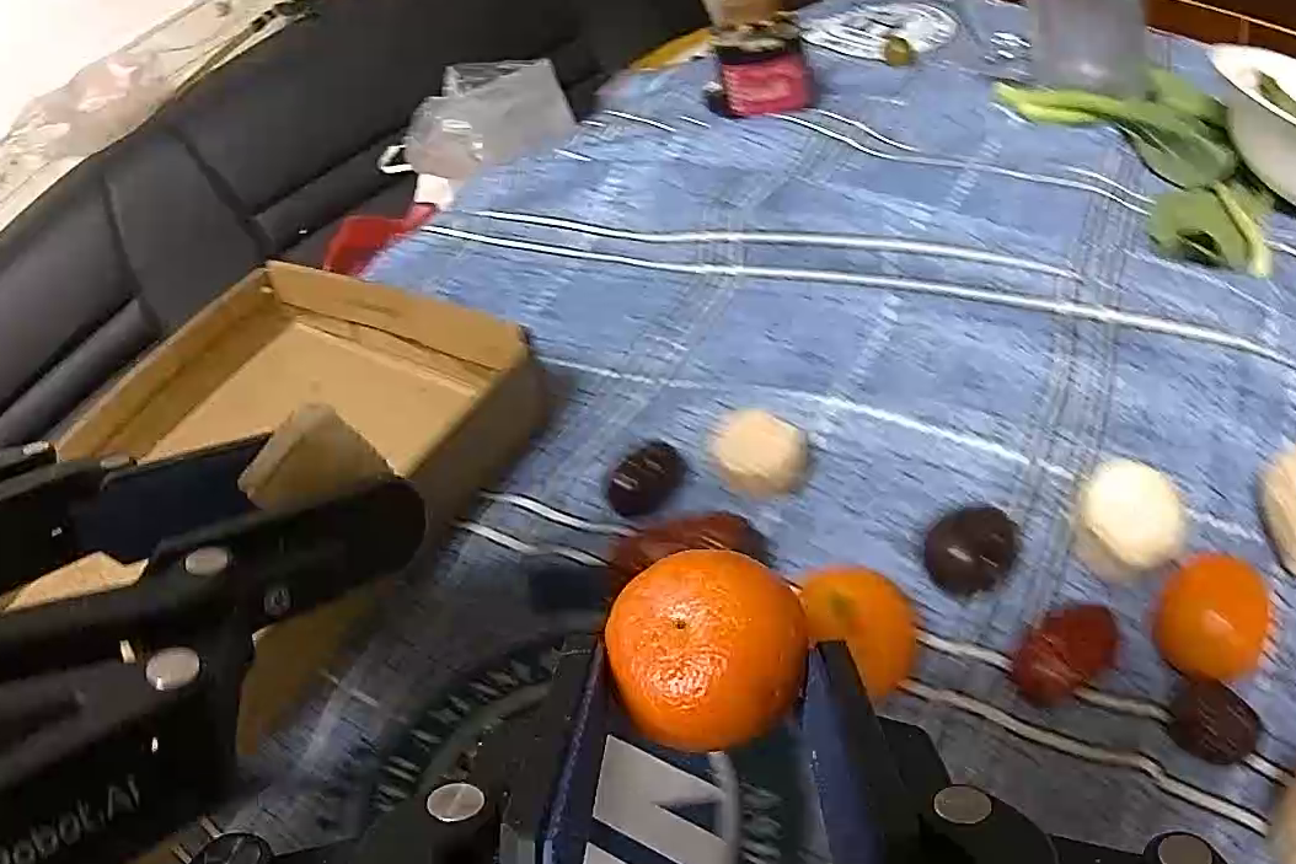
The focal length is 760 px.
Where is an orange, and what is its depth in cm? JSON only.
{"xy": [707, 650], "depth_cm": 10.7}
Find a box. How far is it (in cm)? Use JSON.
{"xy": [317, 377], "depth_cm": 32.7}
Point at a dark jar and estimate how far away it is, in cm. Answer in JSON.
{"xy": [762, 76], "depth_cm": 41.6}
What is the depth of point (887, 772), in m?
0.083
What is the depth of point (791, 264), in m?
0.307
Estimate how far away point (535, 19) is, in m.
1.075
